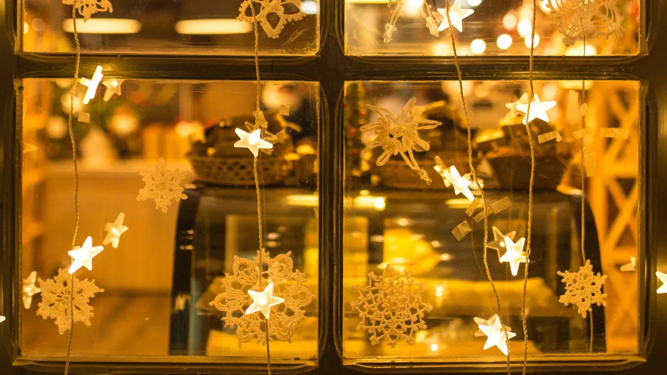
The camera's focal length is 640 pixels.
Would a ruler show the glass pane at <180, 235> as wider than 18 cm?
yes
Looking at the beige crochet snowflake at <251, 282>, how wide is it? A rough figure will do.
About 11 cm.
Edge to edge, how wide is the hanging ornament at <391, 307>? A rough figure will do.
I'd say 9 cm.
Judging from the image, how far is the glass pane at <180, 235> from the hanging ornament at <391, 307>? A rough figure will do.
Approximately 27 cm.
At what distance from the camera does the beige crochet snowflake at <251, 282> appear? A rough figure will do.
I'd estimate 76 cm.
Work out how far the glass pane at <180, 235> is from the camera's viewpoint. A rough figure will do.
It's roughly 77 cm from the lens.
